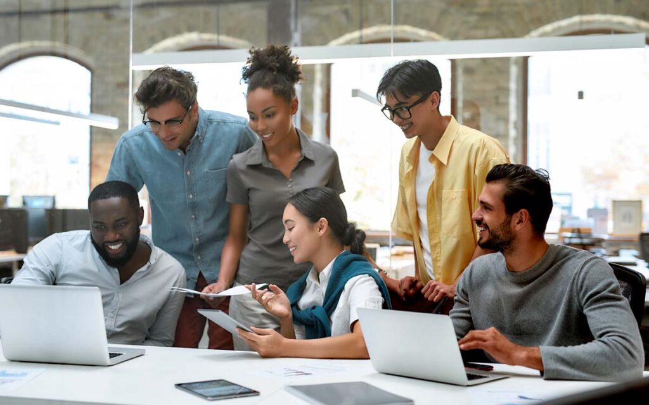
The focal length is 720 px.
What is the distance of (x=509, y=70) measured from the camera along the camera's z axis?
601 centimetres

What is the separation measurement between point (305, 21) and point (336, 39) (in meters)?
0.32

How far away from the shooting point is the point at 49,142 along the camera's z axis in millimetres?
6633

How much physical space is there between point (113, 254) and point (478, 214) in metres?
1.54

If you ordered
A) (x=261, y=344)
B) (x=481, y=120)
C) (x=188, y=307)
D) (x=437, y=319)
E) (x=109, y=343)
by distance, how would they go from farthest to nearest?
(x=481, y=120)
(x=188, y=307)
(x=109, y=343)
(x=261, y=344)
(x=437, y=319)

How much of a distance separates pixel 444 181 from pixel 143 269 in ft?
4.17

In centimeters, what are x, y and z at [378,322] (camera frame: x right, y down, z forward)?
(14, 32, 189)

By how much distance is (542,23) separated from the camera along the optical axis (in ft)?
19.7

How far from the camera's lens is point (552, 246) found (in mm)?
2059

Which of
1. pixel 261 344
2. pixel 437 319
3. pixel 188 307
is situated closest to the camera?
pixel 437 319

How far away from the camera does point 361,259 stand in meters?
2.52

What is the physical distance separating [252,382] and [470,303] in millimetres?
747

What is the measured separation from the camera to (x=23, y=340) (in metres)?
2.10

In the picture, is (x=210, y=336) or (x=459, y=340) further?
(x=210, y=336)

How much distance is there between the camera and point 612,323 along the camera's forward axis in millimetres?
1804

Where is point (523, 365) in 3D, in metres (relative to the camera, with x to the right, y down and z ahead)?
(0.49, 0.40, 1.78)

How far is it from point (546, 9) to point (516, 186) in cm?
437

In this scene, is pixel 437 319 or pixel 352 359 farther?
pixel 352 359

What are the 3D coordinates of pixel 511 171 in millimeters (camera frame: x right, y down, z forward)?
(556, -92, 2139)

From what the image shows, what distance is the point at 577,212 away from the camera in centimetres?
614

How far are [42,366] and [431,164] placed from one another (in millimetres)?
1589

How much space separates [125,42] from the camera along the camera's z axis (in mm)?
6629

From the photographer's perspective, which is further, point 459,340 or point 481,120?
point 481,120
